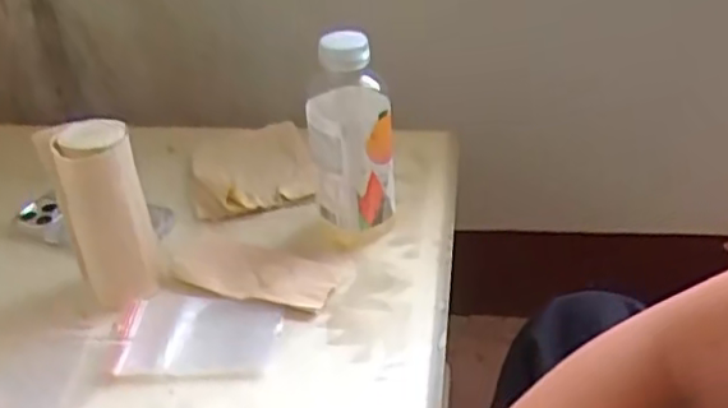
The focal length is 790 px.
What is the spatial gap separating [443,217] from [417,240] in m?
0.03

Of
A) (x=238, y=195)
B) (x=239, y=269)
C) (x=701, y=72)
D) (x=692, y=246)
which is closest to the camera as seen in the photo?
(x=239, y=269)

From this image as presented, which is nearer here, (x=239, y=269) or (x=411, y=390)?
(x=411, y=390)

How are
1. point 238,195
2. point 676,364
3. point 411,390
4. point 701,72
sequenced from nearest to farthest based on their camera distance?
point 676,364
point 411,390
point 238,195
point 701,72

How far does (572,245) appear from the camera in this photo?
1031 millimetres

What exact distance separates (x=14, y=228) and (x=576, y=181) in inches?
23.65

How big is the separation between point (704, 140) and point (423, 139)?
1.126ft

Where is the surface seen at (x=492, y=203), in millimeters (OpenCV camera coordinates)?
(156, -1, 959)

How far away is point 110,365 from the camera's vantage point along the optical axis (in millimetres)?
570

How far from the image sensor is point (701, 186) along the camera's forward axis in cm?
94.8

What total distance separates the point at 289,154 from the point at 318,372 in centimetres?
26.5

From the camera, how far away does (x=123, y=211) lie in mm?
593

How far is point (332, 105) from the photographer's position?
2.034 ft

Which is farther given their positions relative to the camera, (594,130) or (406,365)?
(594,130)

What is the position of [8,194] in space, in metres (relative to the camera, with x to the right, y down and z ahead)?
(-0.338, -0.009, 0.751)

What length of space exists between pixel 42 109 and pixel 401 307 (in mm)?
645

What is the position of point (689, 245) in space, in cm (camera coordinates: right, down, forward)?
(42.3, 5.4, 102.8)

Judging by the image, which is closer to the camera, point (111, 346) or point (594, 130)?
point (111, 346)

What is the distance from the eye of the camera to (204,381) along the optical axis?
559mm

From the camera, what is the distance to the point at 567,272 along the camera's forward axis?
1077 mm

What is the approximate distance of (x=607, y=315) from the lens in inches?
21.89

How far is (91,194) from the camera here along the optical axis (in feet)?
1.90

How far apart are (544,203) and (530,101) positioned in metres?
0.23
